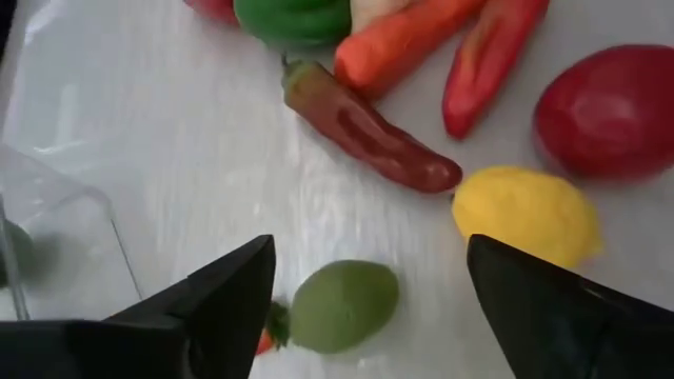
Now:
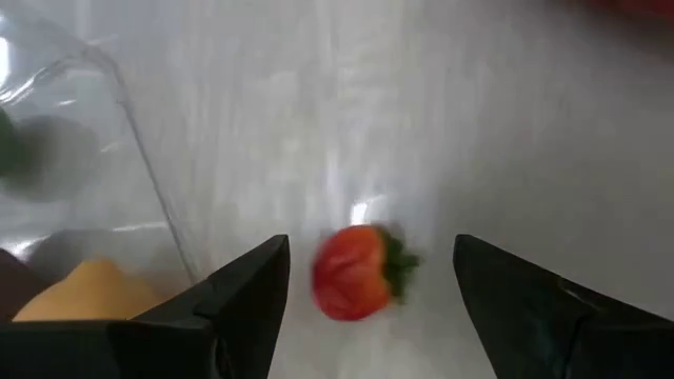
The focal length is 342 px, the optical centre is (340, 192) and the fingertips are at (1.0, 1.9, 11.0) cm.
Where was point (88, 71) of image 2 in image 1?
[88, 202]
